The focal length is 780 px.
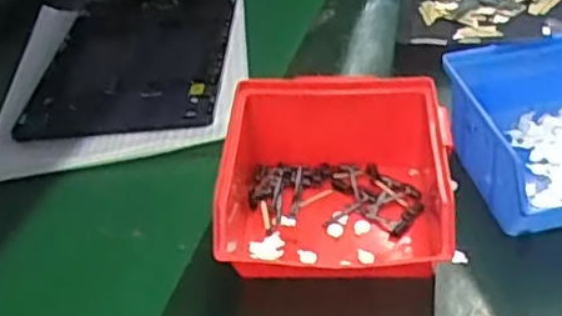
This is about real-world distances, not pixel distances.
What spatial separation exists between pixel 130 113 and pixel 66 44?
146 millimetres

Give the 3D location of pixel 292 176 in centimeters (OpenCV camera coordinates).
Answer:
(0.8, 1.2, 49.1)

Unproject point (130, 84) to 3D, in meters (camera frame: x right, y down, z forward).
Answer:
(-0.123, -0.060, 0.637)

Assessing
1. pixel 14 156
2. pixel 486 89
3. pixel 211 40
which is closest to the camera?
pixel 486 89

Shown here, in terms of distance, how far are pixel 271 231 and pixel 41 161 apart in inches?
7.97

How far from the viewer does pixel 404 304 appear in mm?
413

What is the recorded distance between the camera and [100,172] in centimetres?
55.0

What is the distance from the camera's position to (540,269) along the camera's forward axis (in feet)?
1.39

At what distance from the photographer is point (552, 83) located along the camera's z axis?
51.2 centimetres

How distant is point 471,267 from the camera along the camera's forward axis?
1.417 ft

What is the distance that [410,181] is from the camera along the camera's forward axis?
0.50 meters

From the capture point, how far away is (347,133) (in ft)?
1.61

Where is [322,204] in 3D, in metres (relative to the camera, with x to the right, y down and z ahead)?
(0.025, 0.028, 0.473)

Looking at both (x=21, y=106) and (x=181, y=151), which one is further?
(x=21, y=106)

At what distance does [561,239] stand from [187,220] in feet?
0.74

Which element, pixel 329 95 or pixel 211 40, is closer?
pixel 329 95

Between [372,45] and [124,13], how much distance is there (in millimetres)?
262

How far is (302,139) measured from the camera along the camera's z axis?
0.50m

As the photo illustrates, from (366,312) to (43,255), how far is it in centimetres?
21.6

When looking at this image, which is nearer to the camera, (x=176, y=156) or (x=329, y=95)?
(x=329, y=95)

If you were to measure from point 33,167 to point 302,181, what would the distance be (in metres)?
0.20

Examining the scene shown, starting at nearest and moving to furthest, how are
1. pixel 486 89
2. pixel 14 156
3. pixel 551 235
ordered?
pixel 551 235 < pixel 486 89 < pixel 14 156
